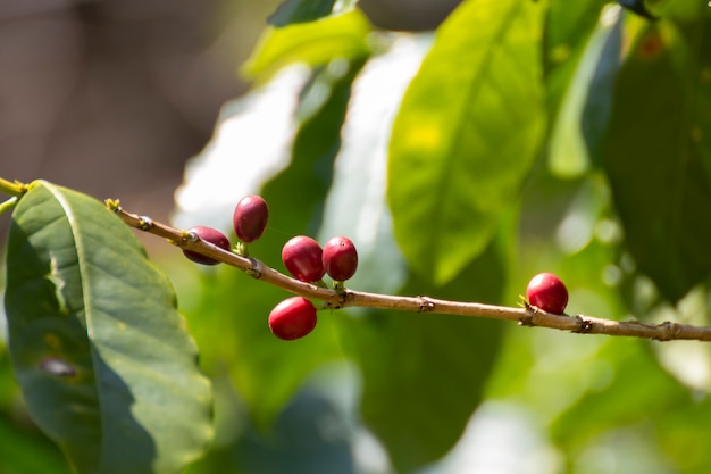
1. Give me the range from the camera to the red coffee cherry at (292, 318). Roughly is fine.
43 centimeters.
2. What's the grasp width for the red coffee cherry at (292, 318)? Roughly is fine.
1 centimeter.
